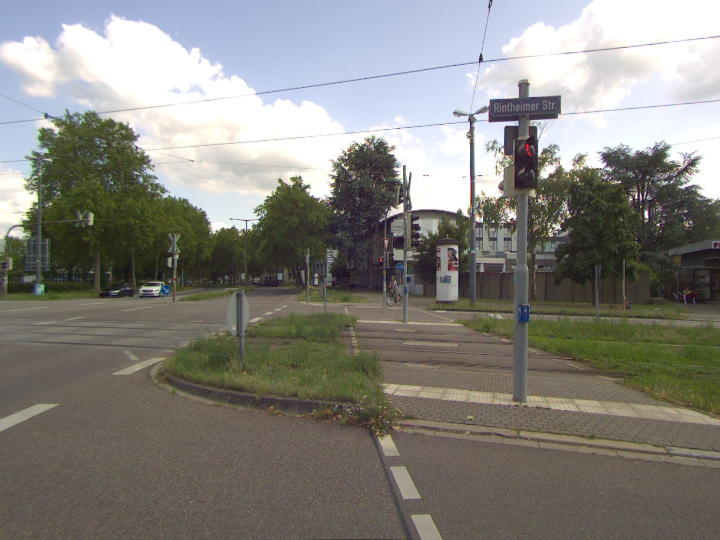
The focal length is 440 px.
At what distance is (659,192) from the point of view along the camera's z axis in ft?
166

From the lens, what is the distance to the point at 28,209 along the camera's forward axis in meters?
44.3

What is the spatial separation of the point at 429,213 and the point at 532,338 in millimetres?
43215

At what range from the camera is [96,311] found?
1750 cm

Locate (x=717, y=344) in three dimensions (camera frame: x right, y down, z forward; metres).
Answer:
(8.02, 1.62, 9.91)

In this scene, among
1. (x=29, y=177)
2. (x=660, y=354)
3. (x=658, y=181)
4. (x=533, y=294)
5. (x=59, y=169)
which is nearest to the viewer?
(x=660, y=354)

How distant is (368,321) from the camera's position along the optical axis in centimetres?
1454

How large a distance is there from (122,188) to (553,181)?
4461 cm

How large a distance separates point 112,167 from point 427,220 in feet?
113

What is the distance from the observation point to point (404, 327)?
12.9 metres

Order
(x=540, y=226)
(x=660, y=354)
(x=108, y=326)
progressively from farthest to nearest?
(x=540, y=226) → (x=108, y=326) → (x=660, y=354)

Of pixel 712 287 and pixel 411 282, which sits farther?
pixel 411 282

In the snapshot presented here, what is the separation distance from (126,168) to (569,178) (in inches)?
1650

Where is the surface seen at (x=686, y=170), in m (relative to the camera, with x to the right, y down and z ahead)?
(38.86, -11.39, 52.62)

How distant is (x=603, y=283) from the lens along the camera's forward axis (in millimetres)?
32224

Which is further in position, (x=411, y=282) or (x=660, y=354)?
(x=411, y=282)

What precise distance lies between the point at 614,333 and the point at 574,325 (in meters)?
0.99

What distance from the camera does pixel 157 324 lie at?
13323 mm

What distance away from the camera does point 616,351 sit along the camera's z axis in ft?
28.4

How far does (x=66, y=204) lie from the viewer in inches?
1618

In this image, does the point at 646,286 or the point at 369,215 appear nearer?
the point at 646,286

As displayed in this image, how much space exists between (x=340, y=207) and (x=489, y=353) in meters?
46.4

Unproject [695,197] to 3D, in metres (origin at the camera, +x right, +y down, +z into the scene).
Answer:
(36.28, -7.53, 47.76)
